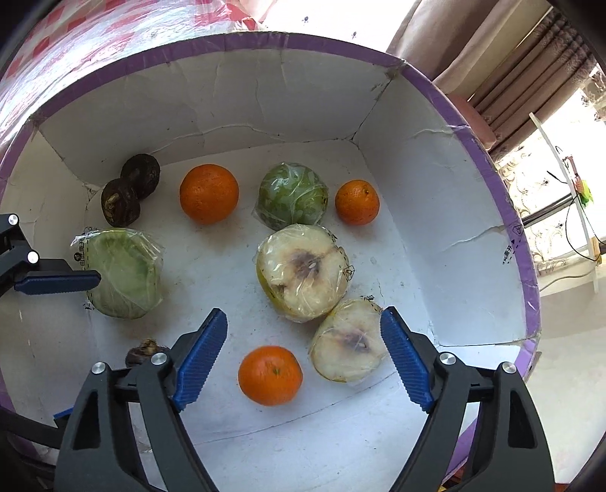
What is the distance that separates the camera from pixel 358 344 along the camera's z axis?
0.142m

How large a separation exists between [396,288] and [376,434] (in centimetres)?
14.0

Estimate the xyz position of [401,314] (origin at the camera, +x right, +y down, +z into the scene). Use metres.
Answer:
(0.087, 0.056, 0.191)

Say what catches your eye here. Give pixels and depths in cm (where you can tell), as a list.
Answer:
- red-and-white checked plastic sheet (94,34)
- small orange mandarin (270,375): 12.2 cm
- larger orange (209,194): 14.5 cm
- round green wrapped fruit (291,195): 16.4 cm
- smaller orange (357,202): 18.0 cm

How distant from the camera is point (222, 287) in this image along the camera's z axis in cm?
16.4

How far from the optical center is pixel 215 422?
13.2 centimetres

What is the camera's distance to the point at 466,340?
0.511 ft

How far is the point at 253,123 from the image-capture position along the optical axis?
180 millimetres

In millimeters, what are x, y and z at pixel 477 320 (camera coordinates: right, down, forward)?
(141, 56, 146)

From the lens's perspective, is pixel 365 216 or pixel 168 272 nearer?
pixel 168 272

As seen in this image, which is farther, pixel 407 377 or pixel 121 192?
pixel 121 192

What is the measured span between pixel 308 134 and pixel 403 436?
0.317m

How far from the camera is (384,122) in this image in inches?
7.44

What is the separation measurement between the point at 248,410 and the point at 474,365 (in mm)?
173

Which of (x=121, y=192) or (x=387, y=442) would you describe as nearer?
(x=121, y=192)

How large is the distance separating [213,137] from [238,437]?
250 millimetres

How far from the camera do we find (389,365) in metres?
0.177

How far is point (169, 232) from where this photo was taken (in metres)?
0.165
